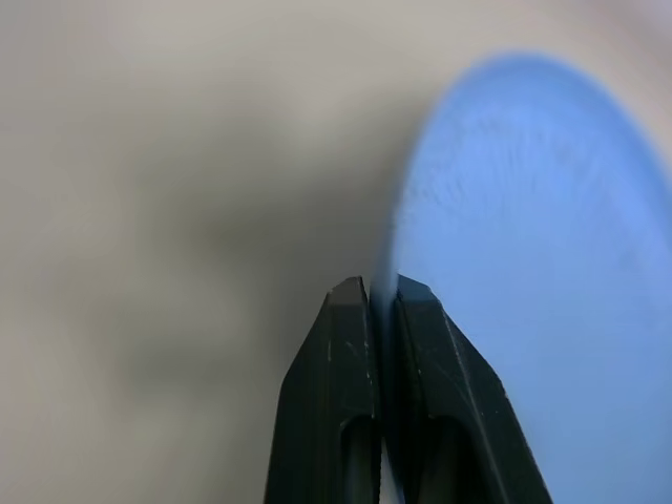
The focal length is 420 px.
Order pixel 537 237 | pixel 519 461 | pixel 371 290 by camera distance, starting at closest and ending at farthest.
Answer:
pixel 519 461 < pixel 371 290 < pixel 537 237

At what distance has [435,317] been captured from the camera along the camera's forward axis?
0.074 metres

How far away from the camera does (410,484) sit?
0.225 feet

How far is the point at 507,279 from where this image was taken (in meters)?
0.138

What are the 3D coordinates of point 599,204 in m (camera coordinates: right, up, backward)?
(0.113, 0.021, -0.176)

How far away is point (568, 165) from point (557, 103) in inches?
1.00

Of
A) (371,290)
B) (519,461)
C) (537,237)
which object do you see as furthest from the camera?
(537,237)

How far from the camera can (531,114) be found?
0.157 m

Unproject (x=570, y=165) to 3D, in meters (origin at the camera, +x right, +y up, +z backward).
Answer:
(0.096, 0.036, -0.168)

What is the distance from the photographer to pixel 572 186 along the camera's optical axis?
6.62 inches

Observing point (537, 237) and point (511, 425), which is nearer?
point (511, 425)

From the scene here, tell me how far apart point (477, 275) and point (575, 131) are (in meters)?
0.090

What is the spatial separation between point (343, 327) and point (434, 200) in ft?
0.218

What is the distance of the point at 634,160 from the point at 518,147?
0.083 metres

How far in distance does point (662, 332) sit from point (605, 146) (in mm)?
88

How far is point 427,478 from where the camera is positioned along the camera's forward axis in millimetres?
64

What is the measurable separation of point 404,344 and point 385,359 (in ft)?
0.038

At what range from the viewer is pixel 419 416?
0.062 meters

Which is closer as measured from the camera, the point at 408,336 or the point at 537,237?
the point at 408,336

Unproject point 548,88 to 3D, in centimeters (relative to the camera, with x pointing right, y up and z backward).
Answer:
(8.4, 6.5, -16.3)

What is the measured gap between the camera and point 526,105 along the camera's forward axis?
15.6 centimetres

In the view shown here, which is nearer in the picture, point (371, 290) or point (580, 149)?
point (371, 290)

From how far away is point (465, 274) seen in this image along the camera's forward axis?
127mm
